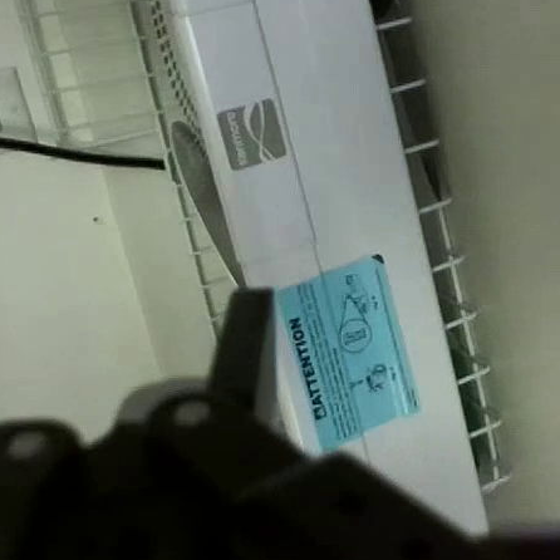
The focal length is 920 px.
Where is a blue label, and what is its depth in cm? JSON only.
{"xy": [335, 310], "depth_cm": 49.5}
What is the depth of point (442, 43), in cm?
49.3
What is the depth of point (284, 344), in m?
0.486
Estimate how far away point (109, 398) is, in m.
0.920
